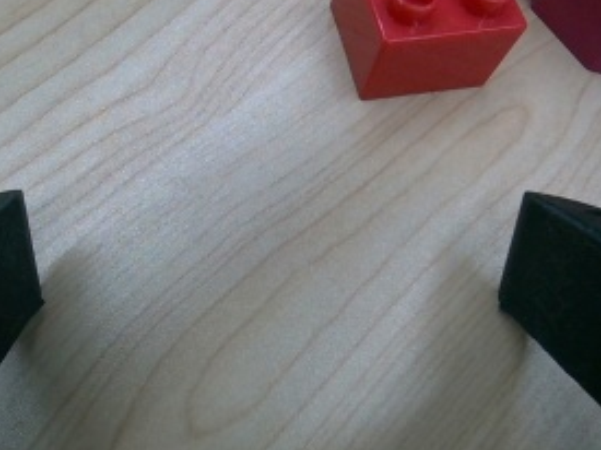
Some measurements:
Checking the surface at x=230, y=435 against the surface at x=571, y=79, the one with less depth is the surface at x=230, y=435.
The surface at x=182, y=341 appears at a camera distance of 9 cm.
The camera sees the surface at x=241, y=46 at a depth of 12 cm.
The surface at x=484, y=403 has a depth from the camera of 9 cm.
Going straight from the surface at x=182, y=341 to the surface at x=549, y=9 covers 12 cm.
The depth of the surface at x=508, y=147 is 12 cm.
The camera sees the surface at x=549, y=9 at a depth of 13 cm.
